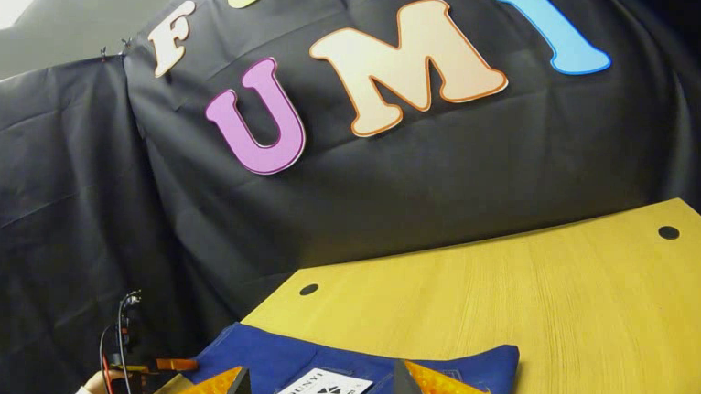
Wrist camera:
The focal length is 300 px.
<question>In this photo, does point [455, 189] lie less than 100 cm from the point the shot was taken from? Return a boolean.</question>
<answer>true</answer>
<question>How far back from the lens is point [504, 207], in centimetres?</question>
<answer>about 60.3 cm</answer>
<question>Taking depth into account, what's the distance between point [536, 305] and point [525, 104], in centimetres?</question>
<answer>about 43.7 cm</answer>
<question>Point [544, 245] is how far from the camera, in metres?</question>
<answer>about 0.523 m</answer>
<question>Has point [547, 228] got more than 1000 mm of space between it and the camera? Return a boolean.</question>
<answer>false</answer>
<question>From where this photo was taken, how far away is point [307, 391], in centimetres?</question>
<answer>about 31.0 cm</answer>
